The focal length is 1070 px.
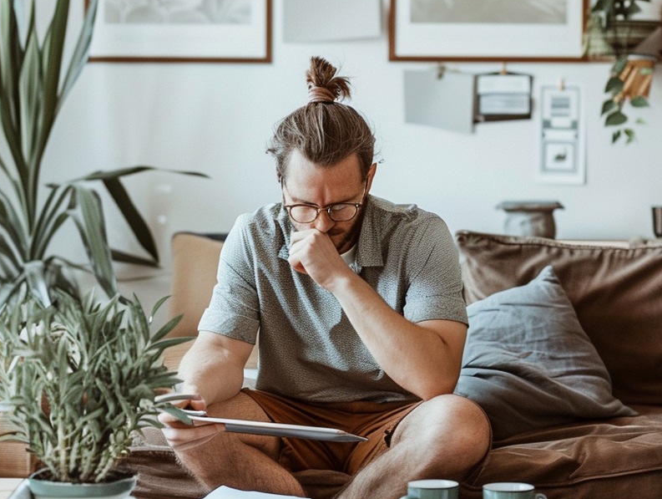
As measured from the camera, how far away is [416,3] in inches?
142

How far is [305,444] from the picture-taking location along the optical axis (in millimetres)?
2134

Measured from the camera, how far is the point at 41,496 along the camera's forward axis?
4.33 ft

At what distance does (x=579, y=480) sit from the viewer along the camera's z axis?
2.07 m

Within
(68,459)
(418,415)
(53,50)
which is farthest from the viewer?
(53,50)

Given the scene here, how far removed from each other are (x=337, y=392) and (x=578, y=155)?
178cm

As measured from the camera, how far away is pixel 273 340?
218 centimetres

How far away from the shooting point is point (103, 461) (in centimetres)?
132

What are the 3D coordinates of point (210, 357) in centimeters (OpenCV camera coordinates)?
(-23, 20, 204)

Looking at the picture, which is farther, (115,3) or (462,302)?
(115,3)

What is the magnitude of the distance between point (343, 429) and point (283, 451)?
0.42 ft

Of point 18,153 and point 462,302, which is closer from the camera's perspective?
point 462,302

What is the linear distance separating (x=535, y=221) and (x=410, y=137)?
1.79 feet

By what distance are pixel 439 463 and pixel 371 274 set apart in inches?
19.0

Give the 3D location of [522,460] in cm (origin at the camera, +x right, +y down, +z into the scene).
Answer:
(37, 41, 207)

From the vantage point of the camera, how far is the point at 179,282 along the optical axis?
3.16 m

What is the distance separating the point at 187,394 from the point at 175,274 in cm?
167

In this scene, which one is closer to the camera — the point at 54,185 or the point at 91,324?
the point at 91,324

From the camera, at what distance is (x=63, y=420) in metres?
1.29

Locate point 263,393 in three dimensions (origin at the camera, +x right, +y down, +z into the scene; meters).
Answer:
(-0.14, 0.29, 2.18)

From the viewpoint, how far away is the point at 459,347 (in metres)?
2.03

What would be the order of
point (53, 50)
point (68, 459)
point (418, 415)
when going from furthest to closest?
1. point (53, 50)
2. point (418, 415)
3. point (68, 459)

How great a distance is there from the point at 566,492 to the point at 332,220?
0.69 m
